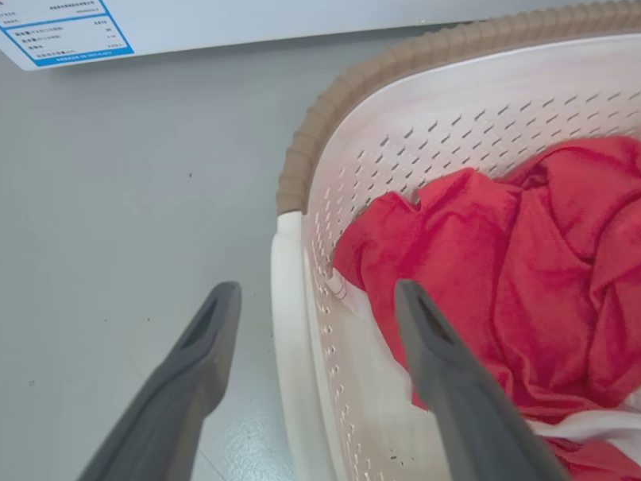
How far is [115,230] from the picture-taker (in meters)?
0.269

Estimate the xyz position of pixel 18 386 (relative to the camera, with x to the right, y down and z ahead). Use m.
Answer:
(-0.198, 0.096, 0.250)

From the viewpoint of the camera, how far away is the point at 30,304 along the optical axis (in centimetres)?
26.0

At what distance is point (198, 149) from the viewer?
28.0 cm

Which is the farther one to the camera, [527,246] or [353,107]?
[527,246]

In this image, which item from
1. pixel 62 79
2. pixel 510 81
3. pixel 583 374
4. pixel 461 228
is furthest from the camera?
pixel 62 79

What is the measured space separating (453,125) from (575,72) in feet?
0.189

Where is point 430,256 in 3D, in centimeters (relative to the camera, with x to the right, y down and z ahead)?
(6.9, 1.0, 24.6)

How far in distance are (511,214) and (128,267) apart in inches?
9.90

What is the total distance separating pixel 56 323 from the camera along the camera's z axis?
258 mm

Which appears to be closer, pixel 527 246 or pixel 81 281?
pixel 527 246

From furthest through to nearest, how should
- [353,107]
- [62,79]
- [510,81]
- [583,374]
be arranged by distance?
[62,79] → [583,374] → [510,81] → [353,107]

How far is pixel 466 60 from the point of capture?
15.1 cm

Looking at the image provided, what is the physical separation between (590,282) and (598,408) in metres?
0.063

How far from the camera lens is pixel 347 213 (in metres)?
0.239

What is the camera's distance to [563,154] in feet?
0.745

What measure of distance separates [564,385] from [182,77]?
320mm

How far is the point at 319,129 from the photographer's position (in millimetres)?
137

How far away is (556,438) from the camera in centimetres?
18.9

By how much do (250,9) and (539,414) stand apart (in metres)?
0.288

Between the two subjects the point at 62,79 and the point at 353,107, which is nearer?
the point at 353,107

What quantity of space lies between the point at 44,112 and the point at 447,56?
28.7 cm

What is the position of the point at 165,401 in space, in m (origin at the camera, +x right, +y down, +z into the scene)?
(-0.029, 0.030, 0.072)
